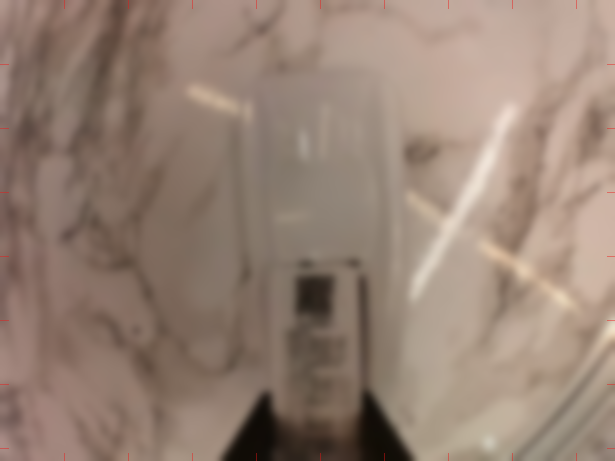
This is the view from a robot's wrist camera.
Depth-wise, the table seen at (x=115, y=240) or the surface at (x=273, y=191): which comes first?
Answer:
The surface at (x=273, y=191).
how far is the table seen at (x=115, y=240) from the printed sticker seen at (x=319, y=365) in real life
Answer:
97 millimeters.
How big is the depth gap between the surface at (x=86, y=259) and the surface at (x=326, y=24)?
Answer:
28 millimeters.
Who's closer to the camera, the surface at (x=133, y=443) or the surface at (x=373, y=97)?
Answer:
The surface at (x=373, y=97).
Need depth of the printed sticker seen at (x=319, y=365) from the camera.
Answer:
81 millimeters.
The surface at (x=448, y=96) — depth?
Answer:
96 millimeters.
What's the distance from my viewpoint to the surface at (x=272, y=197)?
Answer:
95 millimeters.
